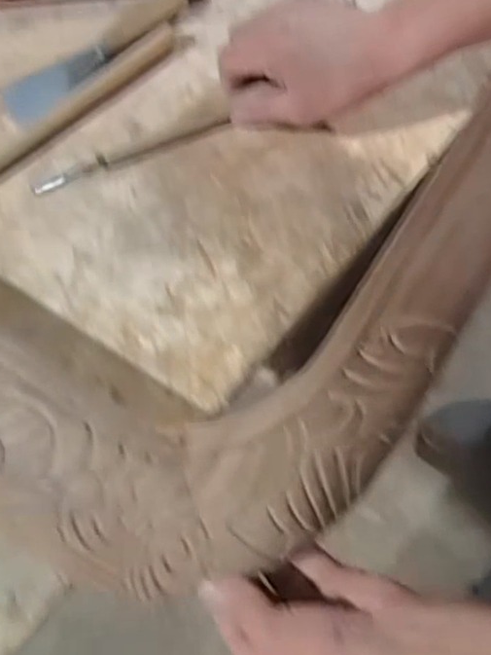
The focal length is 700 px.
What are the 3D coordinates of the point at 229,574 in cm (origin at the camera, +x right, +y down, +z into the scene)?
(-0.8, 14.1, 42.2)

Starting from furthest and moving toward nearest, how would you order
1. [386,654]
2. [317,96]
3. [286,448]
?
[317,96] > [286,448] > [386,654]

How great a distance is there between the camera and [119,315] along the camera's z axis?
0.49 meters

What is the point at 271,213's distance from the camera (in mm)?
502

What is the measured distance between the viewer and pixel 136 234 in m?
0.51

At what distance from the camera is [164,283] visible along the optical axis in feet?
1.62

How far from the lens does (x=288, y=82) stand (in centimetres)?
46.1

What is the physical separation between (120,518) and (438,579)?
92.8cm

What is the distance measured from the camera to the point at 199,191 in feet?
1.66

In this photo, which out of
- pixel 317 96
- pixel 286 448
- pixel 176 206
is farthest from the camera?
pixel 176 206

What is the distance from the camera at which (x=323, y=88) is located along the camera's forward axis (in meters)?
0.46

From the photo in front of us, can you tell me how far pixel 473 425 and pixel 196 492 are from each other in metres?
0.92

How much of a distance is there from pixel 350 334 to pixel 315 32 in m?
0.20

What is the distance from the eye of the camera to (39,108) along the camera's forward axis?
537mm

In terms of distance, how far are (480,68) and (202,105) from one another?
219mm

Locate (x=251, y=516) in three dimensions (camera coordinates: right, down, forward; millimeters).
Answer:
(4, 107, 417)

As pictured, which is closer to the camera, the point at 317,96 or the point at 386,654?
the point at 386,654

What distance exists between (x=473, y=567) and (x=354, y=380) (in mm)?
917

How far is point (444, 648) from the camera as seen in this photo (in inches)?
13.81

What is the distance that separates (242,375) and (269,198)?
0.433 ft

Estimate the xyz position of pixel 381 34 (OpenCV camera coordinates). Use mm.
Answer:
(88, -189, 433)

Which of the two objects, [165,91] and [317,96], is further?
[165,91]

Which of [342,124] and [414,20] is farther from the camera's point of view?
[342,124]
